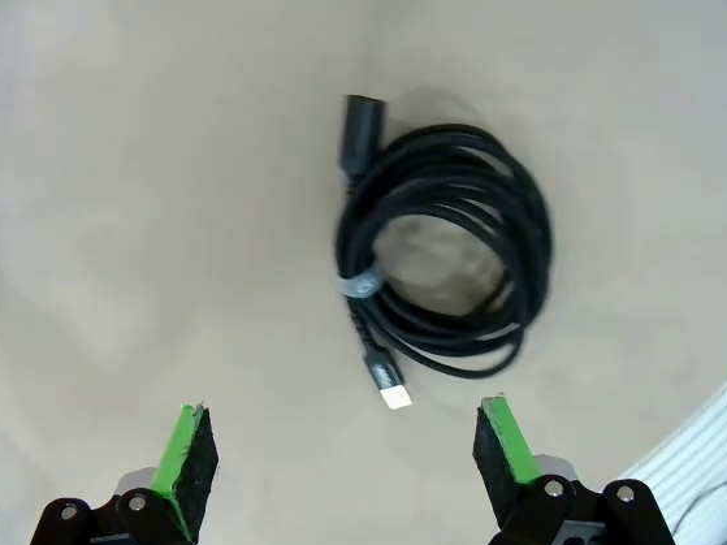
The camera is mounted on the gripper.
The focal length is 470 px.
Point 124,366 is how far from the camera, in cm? 24.7 cm
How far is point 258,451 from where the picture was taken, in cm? 26.5 cm
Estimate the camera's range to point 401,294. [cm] 23.7 cm
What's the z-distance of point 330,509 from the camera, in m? 0.279 m
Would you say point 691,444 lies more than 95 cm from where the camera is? nope
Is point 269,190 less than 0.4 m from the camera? yep
